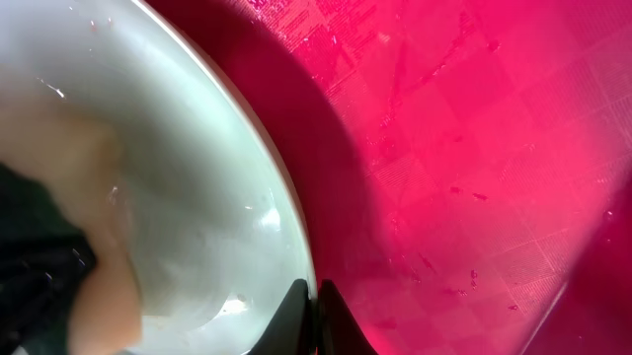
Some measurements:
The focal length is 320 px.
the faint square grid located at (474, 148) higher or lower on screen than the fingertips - higher
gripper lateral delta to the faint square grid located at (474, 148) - 1.5 in to the right
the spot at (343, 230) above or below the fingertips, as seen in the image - above
